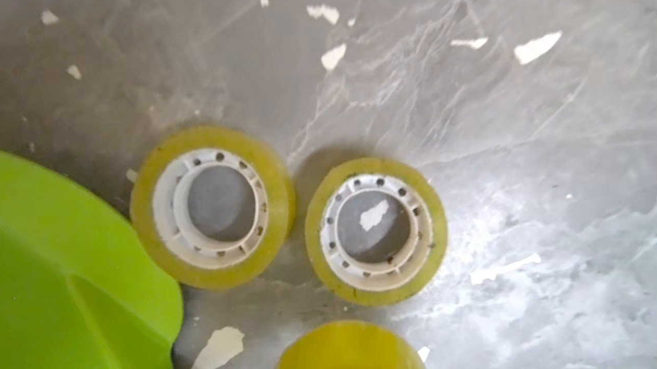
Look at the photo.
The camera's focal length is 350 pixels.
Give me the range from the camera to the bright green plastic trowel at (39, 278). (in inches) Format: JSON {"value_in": 4.8}
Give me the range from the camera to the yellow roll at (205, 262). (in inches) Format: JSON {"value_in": 4.4}
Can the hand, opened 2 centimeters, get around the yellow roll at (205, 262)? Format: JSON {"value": false}
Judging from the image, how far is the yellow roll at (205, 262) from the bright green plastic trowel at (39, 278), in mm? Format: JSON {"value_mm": 64}
